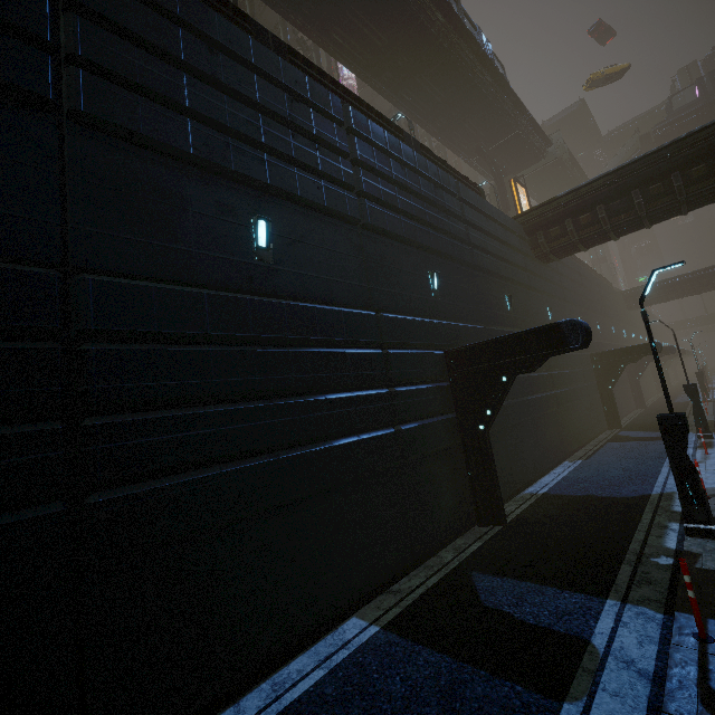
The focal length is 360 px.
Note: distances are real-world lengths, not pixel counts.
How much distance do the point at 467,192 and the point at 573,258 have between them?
63.0 ft

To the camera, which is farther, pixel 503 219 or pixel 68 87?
pixel 503 219

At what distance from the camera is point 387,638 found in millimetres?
5688

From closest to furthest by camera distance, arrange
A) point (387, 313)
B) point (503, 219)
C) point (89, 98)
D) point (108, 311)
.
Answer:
point (108, 311) < point (89, 98) < point (387, 313) < point (503, 219)

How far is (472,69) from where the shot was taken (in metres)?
22.2

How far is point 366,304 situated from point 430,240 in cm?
411

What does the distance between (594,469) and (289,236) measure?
46.1 feet

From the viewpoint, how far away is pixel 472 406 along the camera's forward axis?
9906 millimetres

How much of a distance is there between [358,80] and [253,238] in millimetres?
37571

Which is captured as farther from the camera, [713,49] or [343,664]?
[713,49]

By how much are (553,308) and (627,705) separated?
775 inches

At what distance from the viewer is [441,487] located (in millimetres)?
9453

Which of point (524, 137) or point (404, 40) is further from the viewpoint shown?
point (524, 137)

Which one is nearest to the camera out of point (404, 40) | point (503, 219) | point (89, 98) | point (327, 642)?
point (89, 98)

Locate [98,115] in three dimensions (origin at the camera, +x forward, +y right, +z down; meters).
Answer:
(5.20, -3.76, -3.51)

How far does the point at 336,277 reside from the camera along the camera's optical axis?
8.33 m

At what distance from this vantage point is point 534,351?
8.77 metres

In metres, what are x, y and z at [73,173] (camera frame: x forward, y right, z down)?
(5.00, -3.97, -2.57)

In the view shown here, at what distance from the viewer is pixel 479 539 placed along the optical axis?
8969 millimetres

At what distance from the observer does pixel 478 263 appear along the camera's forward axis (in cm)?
1380

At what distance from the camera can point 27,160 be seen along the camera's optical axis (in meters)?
4.66

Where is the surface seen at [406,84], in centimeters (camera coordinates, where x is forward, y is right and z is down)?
(2245, 305, -1716)

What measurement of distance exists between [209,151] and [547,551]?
10489 mm
